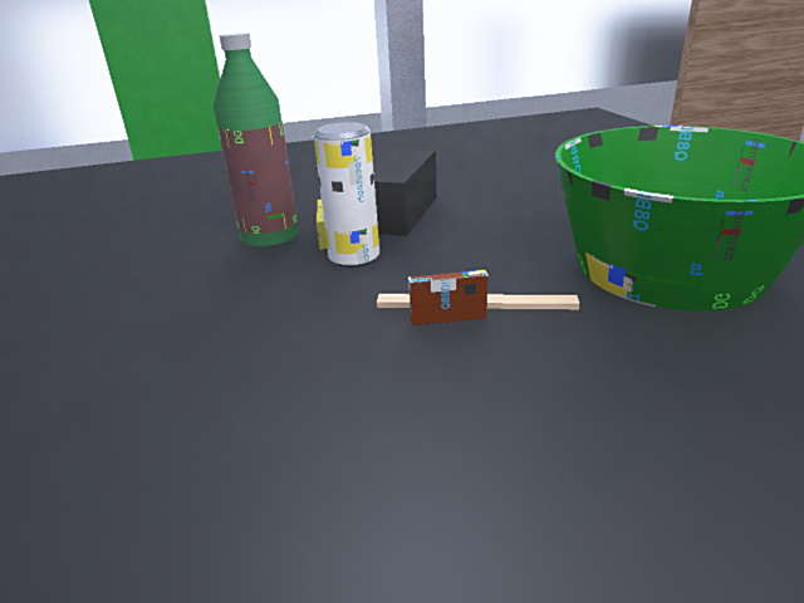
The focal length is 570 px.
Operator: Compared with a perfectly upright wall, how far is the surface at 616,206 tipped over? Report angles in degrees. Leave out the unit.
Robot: 16
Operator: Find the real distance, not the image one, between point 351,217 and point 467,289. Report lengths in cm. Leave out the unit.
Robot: 15.0
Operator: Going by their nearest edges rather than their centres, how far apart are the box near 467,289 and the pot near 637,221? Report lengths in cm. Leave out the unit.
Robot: 9.9
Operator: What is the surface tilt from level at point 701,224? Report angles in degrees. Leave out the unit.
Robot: 74
